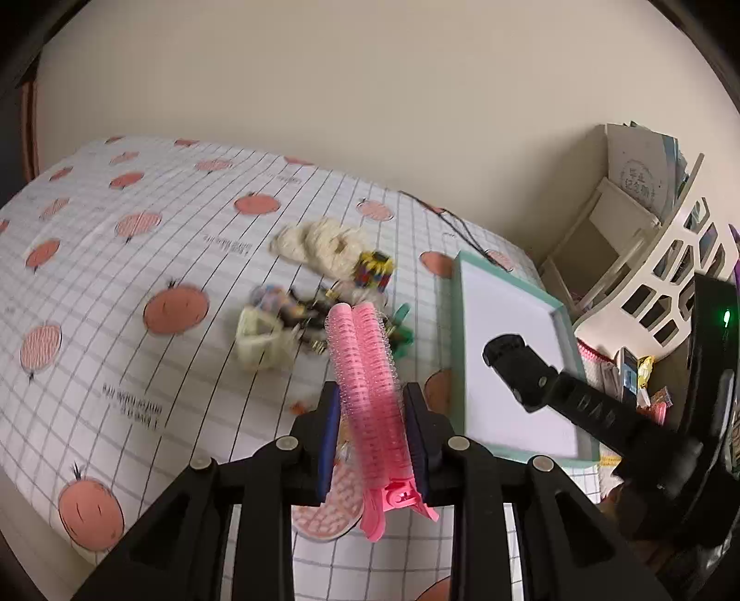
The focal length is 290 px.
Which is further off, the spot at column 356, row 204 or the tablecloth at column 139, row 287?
the spot at column 356, row 204

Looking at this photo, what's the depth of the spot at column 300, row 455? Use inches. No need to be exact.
3 inches

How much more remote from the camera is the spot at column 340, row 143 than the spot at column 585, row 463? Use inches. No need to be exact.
11 inches

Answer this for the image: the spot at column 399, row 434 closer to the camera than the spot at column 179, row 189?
yes

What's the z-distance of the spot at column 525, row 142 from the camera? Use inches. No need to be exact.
17 inches

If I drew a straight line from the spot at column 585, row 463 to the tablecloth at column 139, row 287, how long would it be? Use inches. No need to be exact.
21 inches

